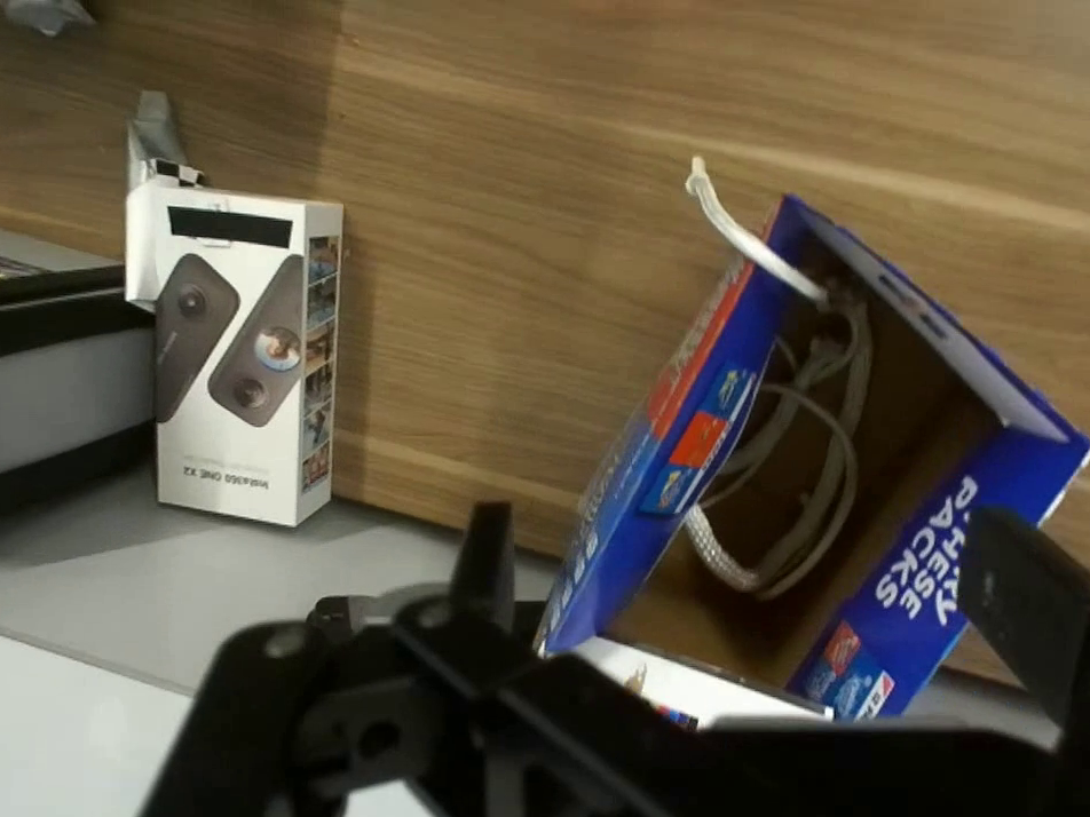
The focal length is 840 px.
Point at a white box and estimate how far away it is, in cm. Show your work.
Pixel: (235, 253)
Endpoints: (221, 513), (236, 193)
Apparent span = √((236 − 221)² + (513 − 193)²) = 320 px
Physical span ≈ 23.6 cm
Depth = focal length × physical span ÷ apparent span = 840 × 23.6 ÷ 320 = 62.0 cm
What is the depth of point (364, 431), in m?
0.66
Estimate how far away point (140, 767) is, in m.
0.41
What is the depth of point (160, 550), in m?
0.59
